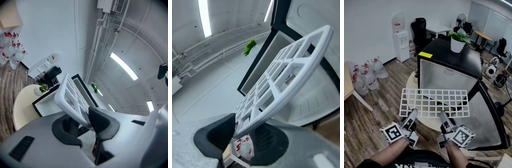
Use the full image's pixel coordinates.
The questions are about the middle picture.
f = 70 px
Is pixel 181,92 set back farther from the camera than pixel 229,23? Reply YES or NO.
NO
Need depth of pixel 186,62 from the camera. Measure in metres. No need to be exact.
Roughly 1.4 m
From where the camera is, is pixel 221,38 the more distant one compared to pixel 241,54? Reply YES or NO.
NO
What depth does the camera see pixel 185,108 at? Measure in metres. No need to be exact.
Roughly 1.4 m
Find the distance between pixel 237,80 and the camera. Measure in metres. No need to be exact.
Roughly 2.4 m
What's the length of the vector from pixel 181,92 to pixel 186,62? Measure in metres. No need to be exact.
Roughly 1.1 m
